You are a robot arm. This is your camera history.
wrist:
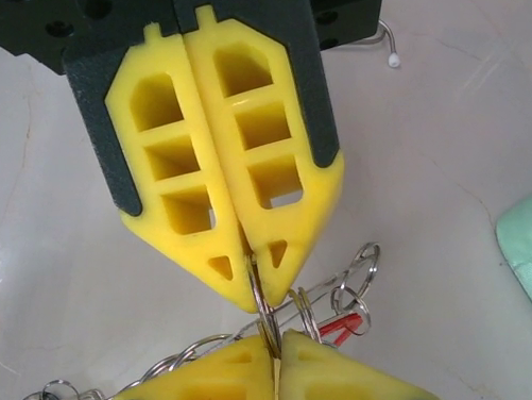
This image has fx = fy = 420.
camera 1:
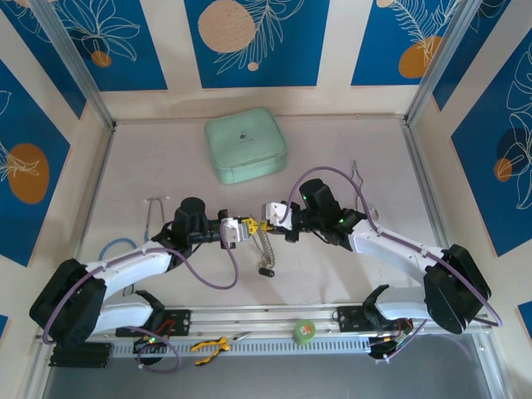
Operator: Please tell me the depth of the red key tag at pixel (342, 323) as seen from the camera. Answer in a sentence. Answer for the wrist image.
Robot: The red key tag at pixel (342, 323) sits about 0.260 m away.
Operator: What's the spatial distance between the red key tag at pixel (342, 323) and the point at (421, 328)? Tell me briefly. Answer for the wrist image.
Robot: About 0.058 m, straight-line.
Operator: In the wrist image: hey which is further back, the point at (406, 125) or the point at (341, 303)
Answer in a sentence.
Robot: The point at (406, 125) is farther.
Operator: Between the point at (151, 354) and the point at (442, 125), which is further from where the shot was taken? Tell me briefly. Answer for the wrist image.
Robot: Farther: the point at (442, 125)
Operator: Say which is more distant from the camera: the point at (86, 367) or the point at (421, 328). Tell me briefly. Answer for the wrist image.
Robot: The point at (421, 328), I'd say.
